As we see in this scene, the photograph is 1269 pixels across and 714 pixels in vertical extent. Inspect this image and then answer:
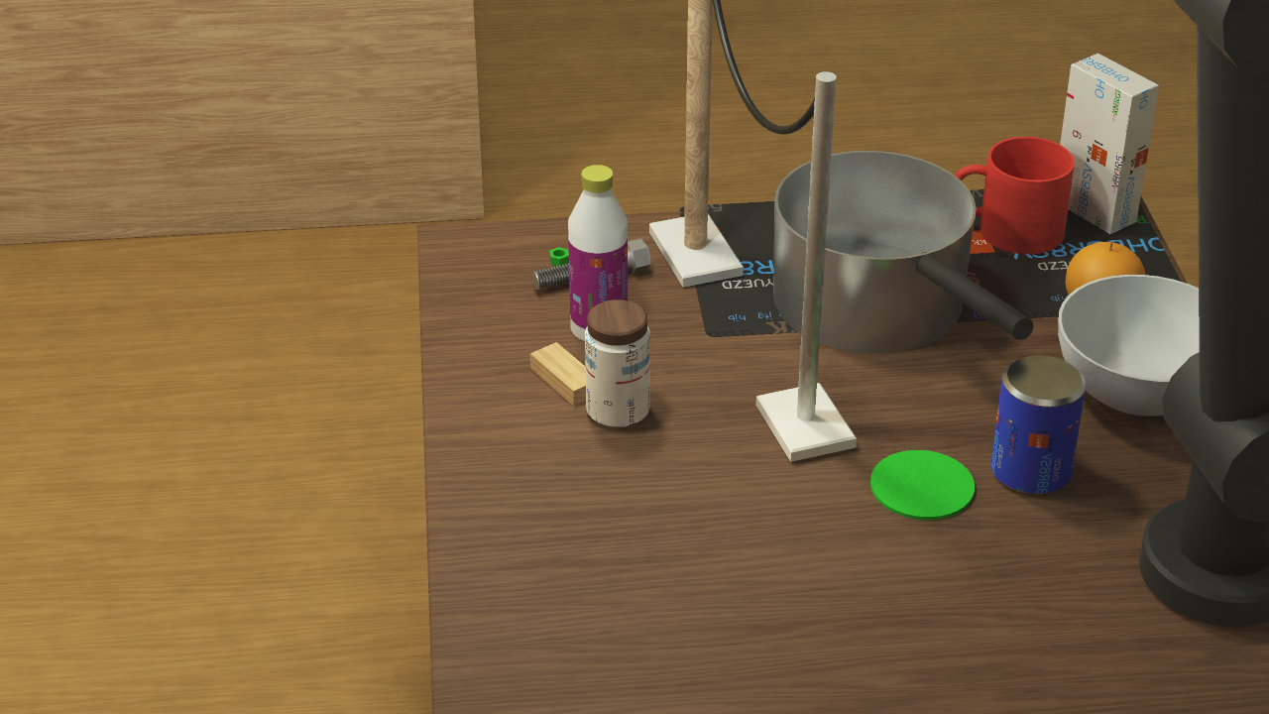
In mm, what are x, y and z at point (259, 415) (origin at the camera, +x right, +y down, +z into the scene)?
(-539, 83, 3109)

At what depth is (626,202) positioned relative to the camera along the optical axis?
11.673 ft

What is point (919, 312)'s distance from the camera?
2.128 metres

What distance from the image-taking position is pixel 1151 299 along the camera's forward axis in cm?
213.1

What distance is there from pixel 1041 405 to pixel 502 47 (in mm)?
2241

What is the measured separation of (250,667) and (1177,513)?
1.272m

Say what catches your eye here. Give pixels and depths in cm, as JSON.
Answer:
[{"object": "bowl", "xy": [1129, 337], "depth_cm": 213.8}, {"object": "pot", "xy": [884, 225], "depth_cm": 228.2}]

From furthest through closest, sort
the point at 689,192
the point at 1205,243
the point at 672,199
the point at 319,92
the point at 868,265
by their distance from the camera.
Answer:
the point at 672,199
the point at 319,92
the point at 689,192
the point at 868,265
the point at 1205,243

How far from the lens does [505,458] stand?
6.623 ft

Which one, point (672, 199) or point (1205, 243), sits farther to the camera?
point (672, 199)

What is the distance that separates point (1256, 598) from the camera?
1819mm

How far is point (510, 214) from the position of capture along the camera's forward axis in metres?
3.529

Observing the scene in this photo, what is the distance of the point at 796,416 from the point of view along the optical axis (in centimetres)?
204.4

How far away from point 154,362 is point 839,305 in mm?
1422

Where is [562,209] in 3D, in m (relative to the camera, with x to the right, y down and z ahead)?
(-0.118, -0.241, 3.541)

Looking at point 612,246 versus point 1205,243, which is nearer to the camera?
point 1205,243

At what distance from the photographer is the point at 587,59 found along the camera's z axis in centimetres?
394.4

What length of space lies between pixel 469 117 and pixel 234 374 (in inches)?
22.10
